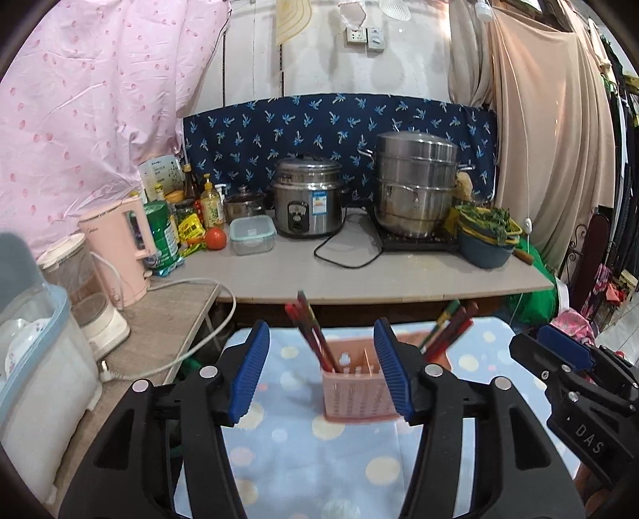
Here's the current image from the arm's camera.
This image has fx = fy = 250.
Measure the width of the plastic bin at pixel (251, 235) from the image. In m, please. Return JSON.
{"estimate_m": 0.147}
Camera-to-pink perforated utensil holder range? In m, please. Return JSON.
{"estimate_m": 0.284}
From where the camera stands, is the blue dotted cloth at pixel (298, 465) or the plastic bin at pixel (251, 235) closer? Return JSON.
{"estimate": "blue dotted cloth"}
